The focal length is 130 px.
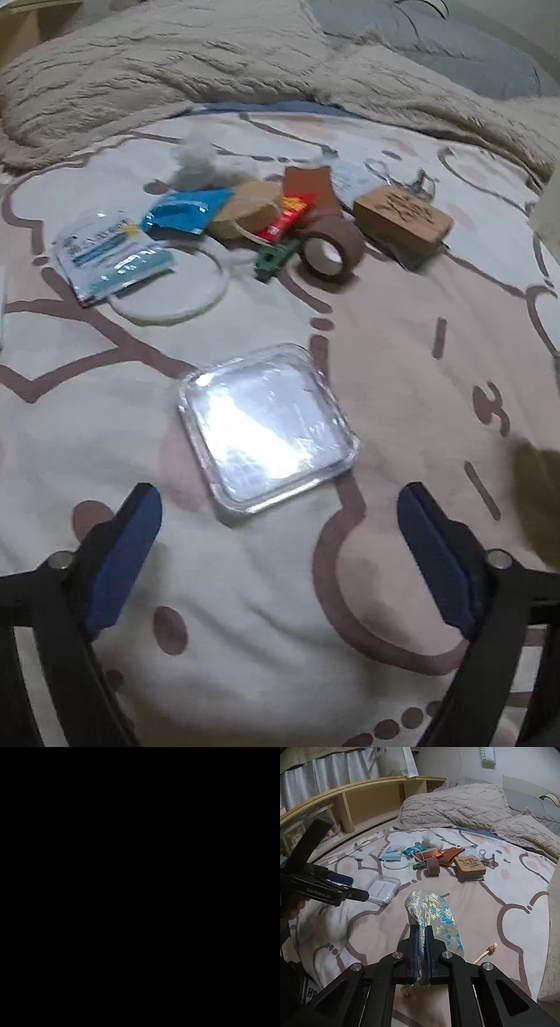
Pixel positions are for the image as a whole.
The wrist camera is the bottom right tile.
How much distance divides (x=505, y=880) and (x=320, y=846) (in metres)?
0.832

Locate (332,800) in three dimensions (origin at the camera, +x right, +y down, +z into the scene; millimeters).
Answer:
(-465, -475, 484)

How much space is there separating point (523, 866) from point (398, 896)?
14.44 inches

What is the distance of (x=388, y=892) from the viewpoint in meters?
0.282

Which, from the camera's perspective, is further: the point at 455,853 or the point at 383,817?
the point at 383,817

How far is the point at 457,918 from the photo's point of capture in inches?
8.60

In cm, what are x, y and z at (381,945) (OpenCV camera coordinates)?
(-6.0, 9.1, 18.9)

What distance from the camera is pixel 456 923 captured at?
21.0 centimetres

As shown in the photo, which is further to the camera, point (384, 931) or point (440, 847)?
point (440, 847)

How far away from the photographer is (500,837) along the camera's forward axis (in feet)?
1.493

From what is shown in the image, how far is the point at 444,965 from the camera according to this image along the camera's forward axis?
69 millimetres

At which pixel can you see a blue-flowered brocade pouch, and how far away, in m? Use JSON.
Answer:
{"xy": [435, 912], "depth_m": 0.143}

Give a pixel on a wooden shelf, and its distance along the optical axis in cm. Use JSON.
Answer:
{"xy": [368, 798], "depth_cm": 78.6}

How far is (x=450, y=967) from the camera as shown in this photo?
0.066 metres

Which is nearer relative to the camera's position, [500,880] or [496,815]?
[500,880]

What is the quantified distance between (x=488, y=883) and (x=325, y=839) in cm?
77.5

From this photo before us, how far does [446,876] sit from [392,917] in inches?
6.30

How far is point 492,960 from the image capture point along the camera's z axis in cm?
15.0

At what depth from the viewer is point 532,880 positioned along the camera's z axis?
265 millimetres
